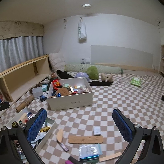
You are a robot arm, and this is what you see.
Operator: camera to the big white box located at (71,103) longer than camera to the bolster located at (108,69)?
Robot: No.
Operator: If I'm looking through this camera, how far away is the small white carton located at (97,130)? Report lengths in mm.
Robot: About 324 millimeters.
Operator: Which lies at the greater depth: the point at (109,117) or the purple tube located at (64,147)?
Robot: The point at (109,117).
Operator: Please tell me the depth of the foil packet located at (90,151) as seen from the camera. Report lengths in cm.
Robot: About 23.1 centimeters.
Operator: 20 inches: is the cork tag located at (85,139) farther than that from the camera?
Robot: No.
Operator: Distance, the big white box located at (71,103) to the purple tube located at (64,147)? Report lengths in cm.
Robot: About 29.3 centimeters.
